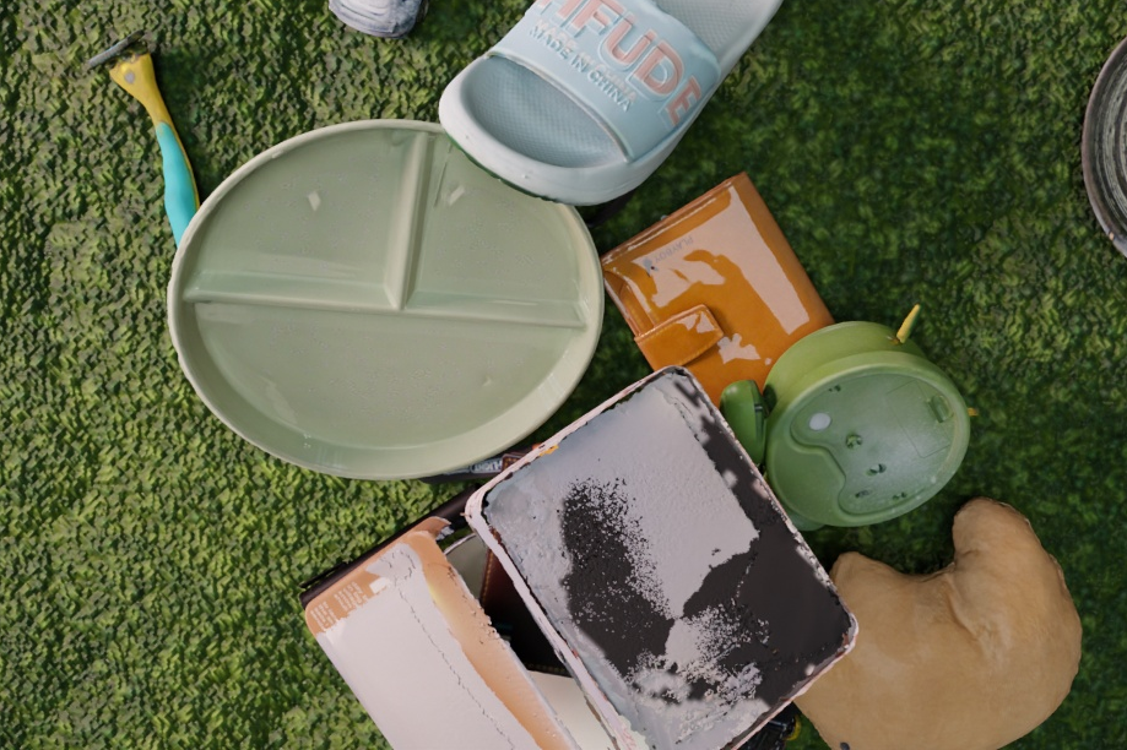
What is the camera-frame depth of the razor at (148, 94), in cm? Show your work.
Opposite edges: (112, 45), (196, 210)
True size parallel to the image plane: about 10.9 cm
Size in pixels = sqrt((196 - 112)^2 + (210 - 45)^2) = 185 px
Focal length: about 1130 px
Distance = focal length * true size / size in pixels = 1130 * 10.9 / 185 = 66.6 cm
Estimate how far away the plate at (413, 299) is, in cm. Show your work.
Opposite edges: (168, 299), (602, 299)
True size parallel to the image plane: about 24.2 cm
Size in pixels = 602 - 168 = 434 px
Distance = focal length * true size / size in pixels = 1130 * 24.2 / 434 = 63.0 cm
